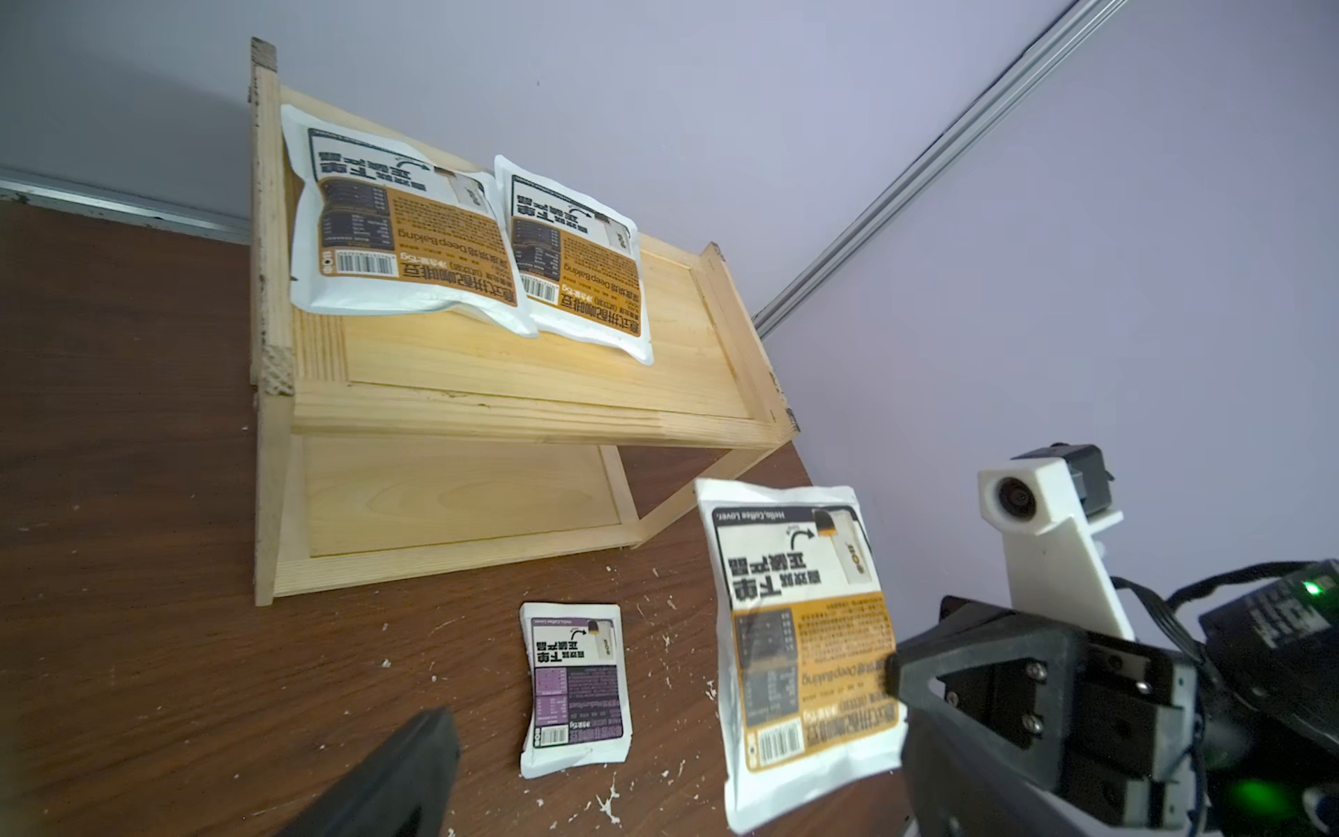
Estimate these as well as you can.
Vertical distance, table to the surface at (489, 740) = 0 millimetres
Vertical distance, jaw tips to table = 314 millimetres
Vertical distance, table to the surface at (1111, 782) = 322 millimetres
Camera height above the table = 400 millimetres
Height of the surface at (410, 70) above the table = 166 millimetres
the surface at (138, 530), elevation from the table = 0 millimetres
